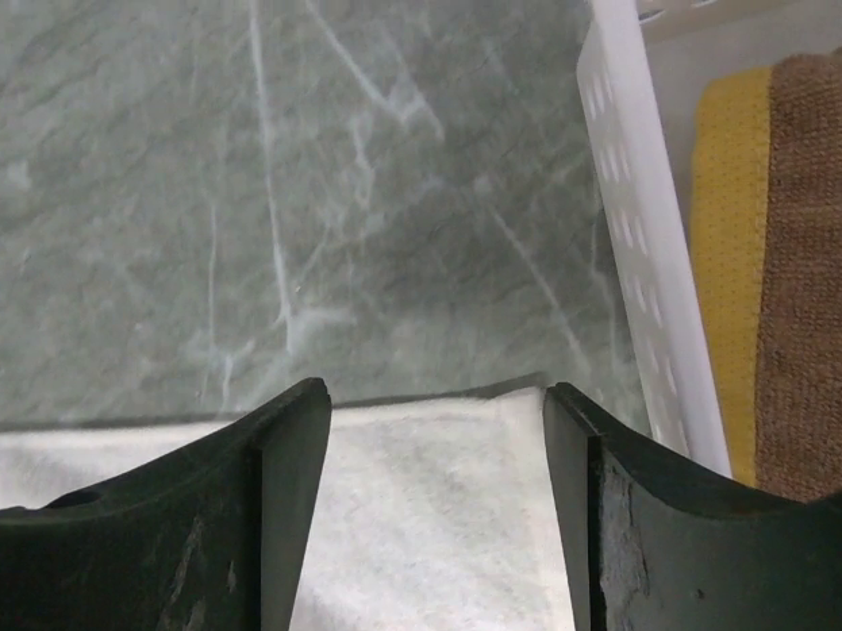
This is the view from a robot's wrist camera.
Is the white basket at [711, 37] leftwards compared to the claw?
Answer:
No
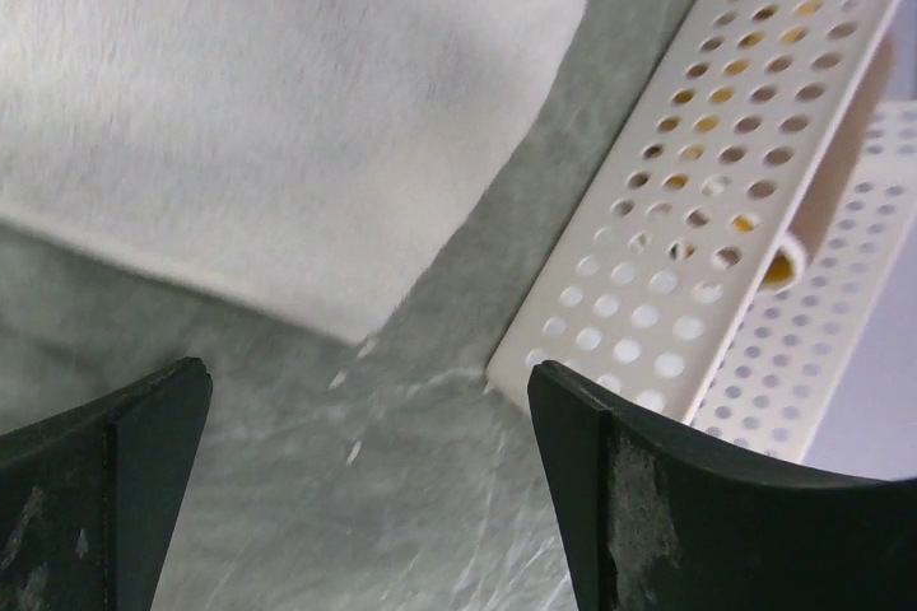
Is the towel at [255, 147] leftwards compared to the claw?
Answer:
Yes
